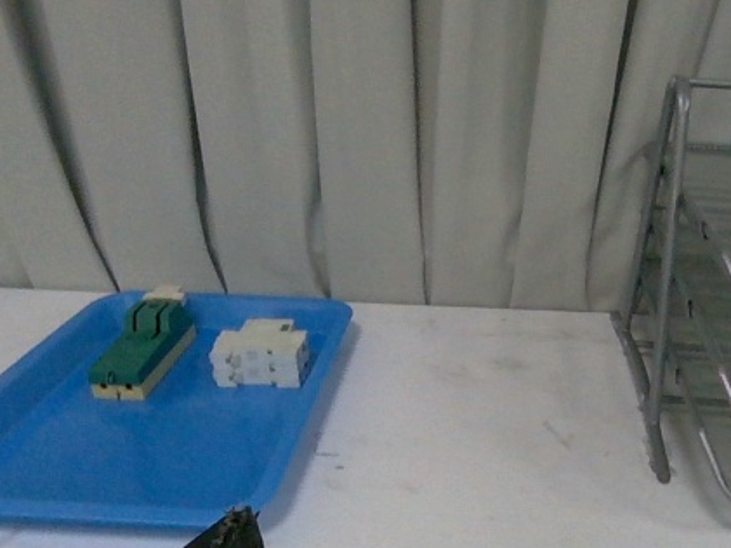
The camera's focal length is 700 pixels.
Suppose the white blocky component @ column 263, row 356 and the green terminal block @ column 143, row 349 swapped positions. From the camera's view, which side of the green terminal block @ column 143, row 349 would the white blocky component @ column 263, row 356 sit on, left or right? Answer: left
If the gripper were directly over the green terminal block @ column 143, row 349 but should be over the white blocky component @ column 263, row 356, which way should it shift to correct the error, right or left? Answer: right
